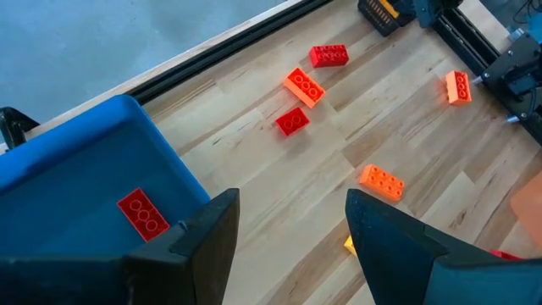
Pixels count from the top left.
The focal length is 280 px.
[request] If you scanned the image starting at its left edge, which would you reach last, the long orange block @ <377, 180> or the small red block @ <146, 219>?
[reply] the long orange block
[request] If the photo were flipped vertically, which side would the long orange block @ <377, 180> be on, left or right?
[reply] right
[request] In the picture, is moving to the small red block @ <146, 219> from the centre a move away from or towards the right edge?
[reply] away from
